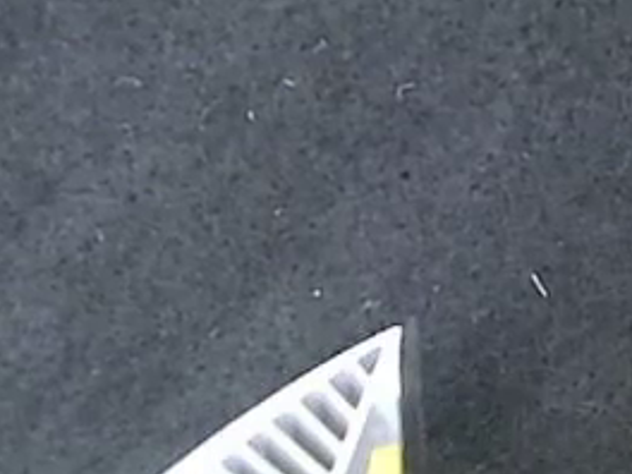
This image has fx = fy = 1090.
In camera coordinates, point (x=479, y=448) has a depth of 6.0 inches.
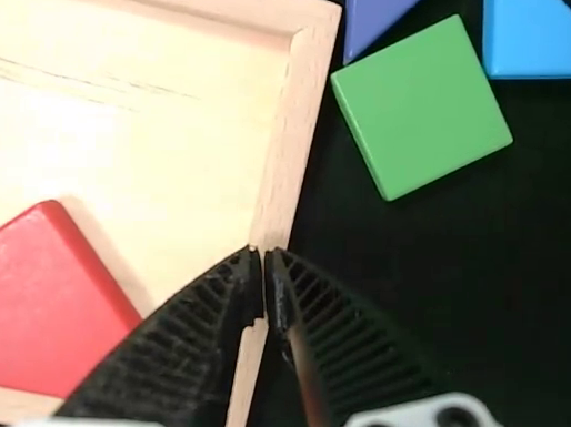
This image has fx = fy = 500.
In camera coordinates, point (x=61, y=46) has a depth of 5.2 inches.
